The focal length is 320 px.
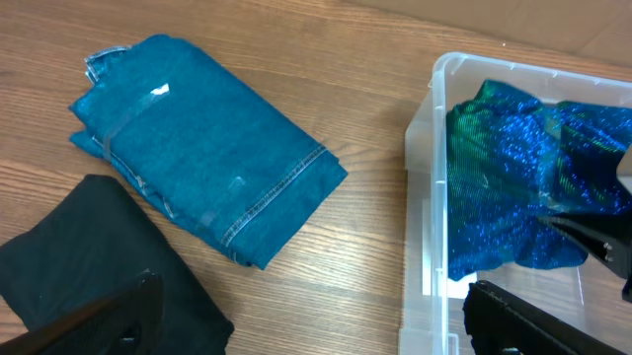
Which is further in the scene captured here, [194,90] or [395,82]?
[395,82]

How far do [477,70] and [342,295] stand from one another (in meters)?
0.303

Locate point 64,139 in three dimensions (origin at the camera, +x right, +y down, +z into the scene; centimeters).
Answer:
(-32.6, -5.0, 40.8)

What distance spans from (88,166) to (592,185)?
53.5 cm

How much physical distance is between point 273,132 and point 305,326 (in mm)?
233

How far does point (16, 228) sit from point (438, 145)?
18.93 inches

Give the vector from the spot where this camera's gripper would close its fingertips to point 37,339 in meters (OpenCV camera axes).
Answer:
(-0.049, -0.005, -0.038)

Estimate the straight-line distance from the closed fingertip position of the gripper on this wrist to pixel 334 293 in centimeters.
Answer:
31.0

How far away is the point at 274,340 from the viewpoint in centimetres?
36.3

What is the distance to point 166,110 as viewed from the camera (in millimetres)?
370

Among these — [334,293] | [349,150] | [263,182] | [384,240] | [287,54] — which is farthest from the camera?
[287,54]

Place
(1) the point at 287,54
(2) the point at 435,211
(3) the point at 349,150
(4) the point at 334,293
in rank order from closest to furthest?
(2) the point at 435,211 < (4) the point at 334,293 < (3) the point at 349,150 < (1) the point at 287,54

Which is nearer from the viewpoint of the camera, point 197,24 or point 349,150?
point 349,150

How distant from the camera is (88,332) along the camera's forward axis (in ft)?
0.213

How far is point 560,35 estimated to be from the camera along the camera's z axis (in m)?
0.520

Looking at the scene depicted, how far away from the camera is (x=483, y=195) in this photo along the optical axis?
1.040 feet

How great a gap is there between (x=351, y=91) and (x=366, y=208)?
0.179 metres

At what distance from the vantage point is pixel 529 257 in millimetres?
310

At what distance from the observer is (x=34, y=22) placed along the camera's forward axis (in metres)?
0.456

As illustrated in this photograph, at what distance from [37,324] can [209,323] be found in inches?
6.54

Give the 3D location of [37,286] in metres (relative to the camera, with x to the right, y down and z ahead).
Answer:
(-0.282, 0.109, 0.319)

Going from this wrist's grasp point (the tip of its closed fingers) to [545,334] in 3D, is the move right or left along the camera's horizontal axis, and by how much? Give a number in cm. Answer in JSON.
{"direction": "right", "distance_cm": 4.7}

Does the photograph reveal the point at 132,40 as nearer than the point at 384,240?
No

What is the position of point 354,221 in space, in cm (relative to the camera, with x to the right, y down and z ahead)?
(4.7, 5.6, 41.6)

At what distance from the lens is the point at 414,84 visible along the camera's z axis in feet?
1.618

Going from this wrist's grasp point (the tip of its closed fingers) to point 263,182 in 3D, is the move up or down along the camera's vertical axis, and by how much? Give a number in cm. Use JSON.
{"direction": "up", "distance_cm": 2.9}

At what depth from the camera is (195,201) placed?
0.348 meters
